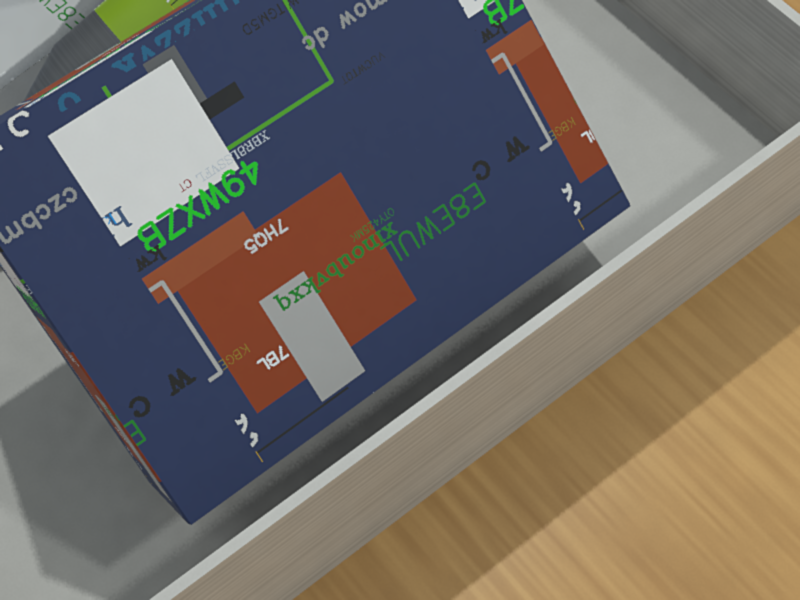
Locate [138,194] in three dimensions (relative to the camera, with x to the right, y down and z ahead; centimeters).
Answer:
(-9.0, -3.6, 48.9)

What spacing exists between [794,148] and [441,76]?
5.66 inches

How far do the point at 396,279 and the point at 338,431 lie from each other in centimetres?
8.3

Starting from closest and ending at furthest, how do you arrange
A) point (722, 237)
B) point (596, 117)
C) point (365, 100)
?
point (365, 100) → point (722, 237) → point (596, 117)

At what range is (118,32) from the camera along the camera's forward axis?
1.949 feet

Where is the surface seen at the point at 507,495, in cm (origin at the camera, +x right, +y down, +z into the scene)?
(4.3, 7.8, 56.2)

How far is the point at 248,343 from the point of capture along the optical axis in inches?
20.02

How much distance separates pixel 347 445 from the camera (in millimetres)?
574

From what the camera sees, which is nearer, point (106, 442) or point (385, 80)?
point (385, 80)

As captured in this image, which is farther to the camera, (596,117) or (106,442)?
(596,117)

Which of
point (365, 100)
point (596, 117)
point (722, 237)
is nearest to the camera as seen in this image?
point (365, 100)

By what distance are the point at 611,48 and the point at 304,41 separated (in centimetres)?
21.0

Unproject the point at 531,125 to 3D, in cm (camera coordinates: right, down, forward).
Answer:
(5.0, -6.7, 54.1)

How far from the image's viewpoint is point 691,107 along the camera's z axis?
645 millimetres

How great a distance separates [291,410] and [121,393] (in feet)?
0.205

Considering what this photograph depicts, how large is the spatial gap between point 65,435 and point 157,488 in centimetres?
6.5

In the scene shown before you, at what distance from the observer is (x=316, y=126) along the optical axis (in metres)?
0.510

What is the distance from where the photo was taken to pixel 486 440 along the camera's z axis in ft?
1.843

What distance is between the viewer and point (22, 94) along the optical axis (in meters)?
0.676

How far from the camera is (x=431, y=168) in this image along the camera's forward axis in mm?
528

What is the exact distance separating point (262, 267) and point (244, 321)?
20mm

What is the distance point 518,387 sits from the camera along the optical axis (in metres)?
0.543

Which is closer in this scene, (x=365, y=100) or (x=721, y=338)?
(x=365, y=100)
